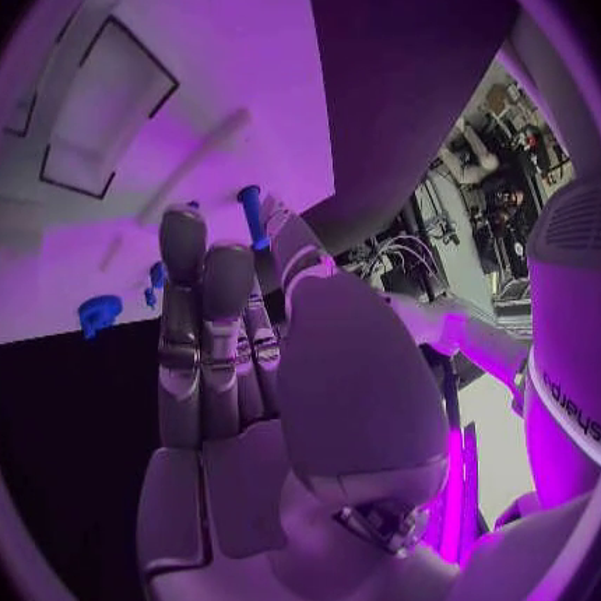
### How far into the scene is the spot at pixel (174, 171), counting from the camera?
9.9 centimetres.

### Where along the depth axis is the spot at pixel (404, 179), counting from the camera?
28.5 centimetres.

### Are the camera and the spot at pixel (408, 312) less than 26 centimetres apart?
No.

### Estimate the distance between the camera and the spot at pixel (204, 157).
10.4 centimetres.

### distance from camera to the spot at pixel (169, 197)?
11.3 centimetres.

